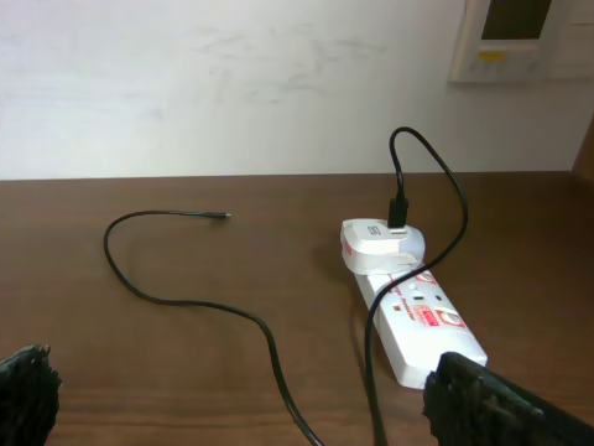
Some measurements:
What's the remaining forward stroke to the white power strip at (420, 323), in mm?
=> about 177 millimeters
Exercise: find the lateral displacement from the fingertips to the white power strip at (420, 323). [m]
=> right by 0.134 meters
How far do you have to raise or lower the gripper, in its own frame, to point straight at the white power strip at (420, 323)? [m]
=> down by 0.128 meters
